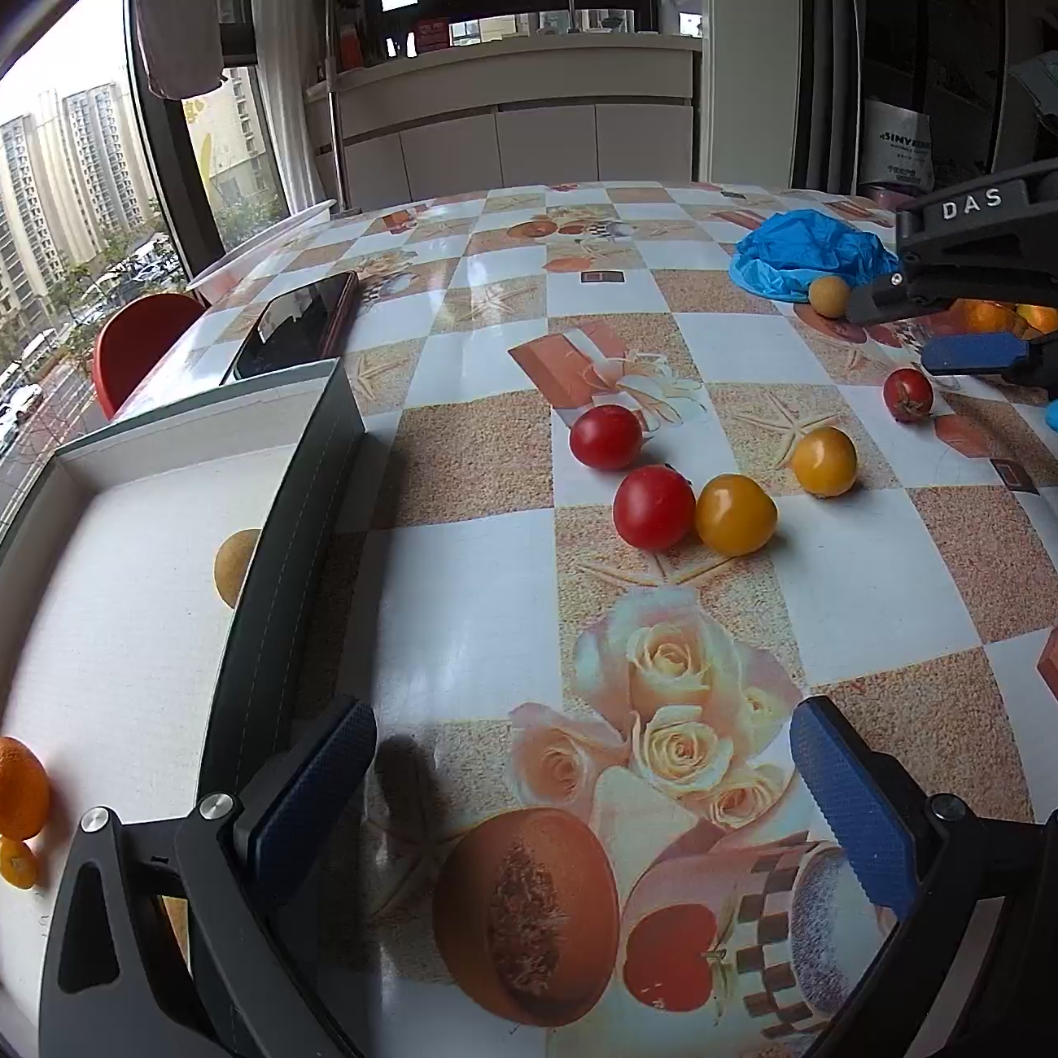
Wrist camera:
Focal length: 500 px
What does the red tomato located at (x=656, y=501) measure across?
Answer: Around 0.9 in across.
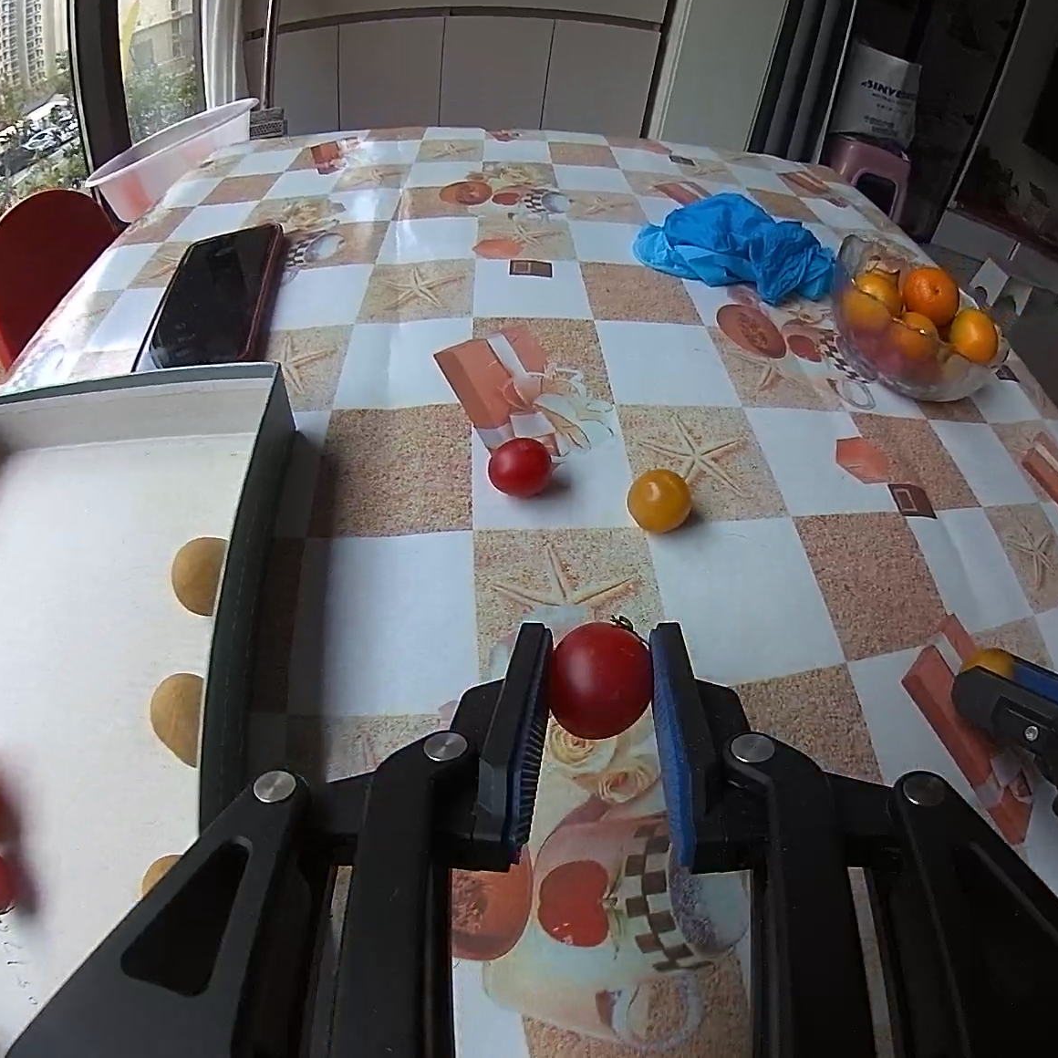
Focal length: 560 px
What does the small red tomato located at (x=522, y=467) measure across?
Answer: Around 0.9 in across.
